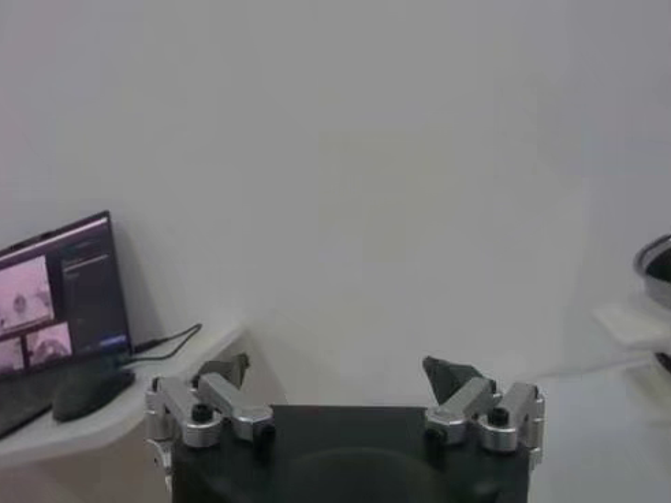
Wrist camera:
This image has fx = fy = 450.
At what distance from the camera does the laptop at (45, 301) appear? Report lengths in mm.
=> 793 mm
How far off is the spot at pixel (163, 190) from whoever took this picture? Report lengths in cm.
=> 75.6 cm
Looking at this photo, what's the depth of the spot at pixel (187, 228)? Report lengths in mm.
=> 755 mm
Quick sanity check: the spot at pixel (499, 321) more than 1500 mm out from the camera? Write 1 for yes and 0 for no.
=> 0
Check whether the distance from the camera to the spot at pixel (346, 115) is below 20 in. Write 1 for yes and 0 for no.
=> 0
